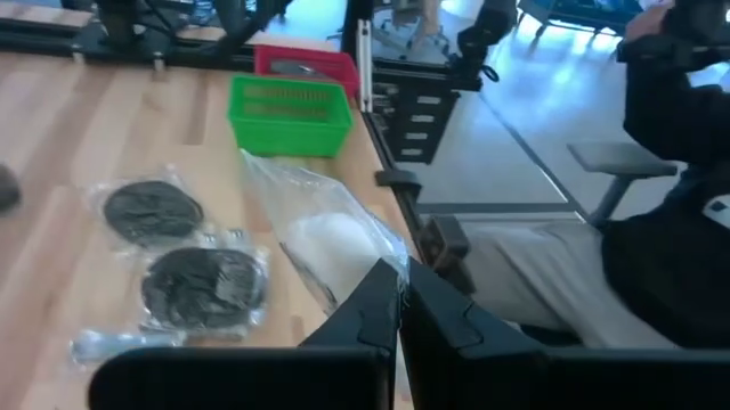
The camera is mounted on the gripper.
Relative to the camera, the green tray seen at (290, 132) sits at a depth of 45 centimetres.
Edge to edge, the black round packet seen at (191, 271) spans 9 centimetres.
The black round packet seen at (191, 271) appears at a camera distance of 31 centimetres.
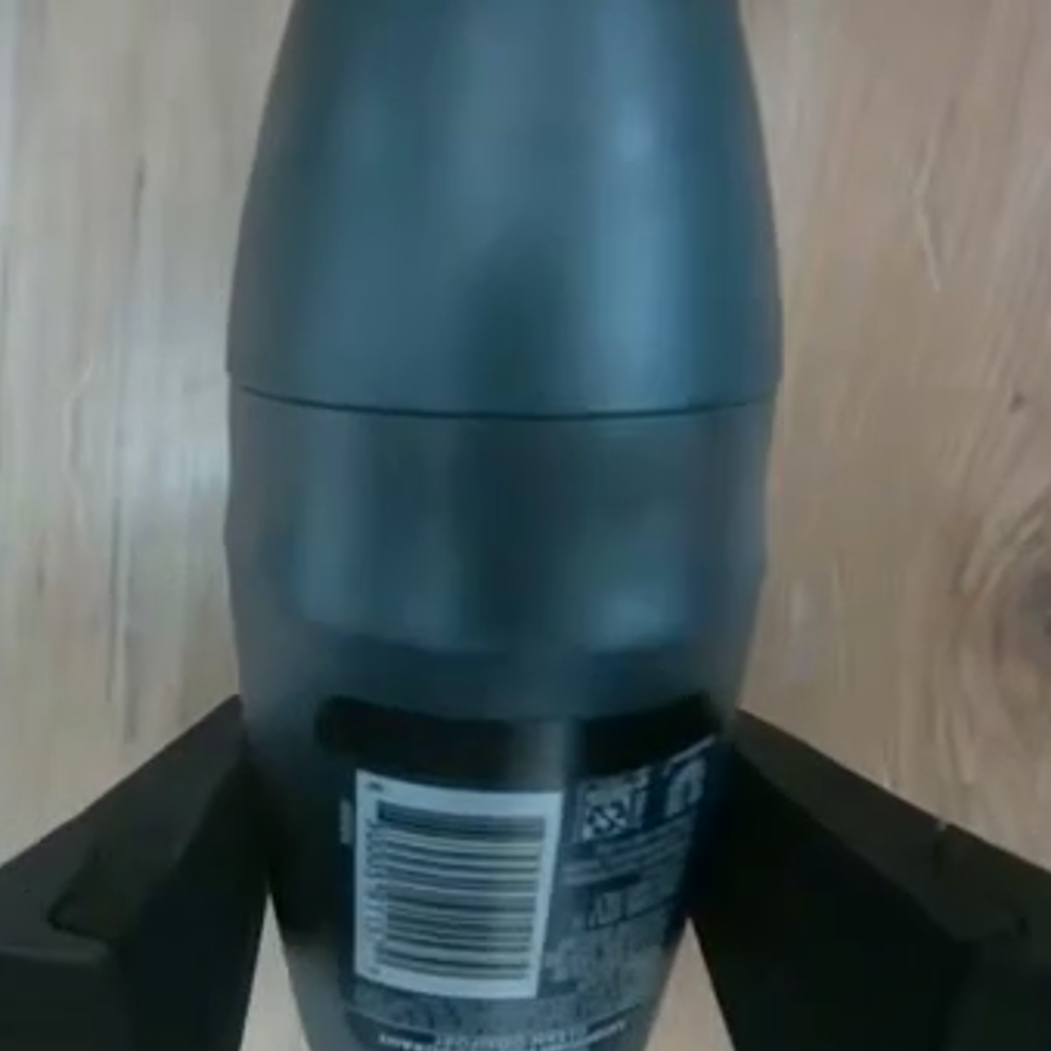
Relative to the camera, the barcode label seen at (454, 847) sits at a depth of 8 centimetres.
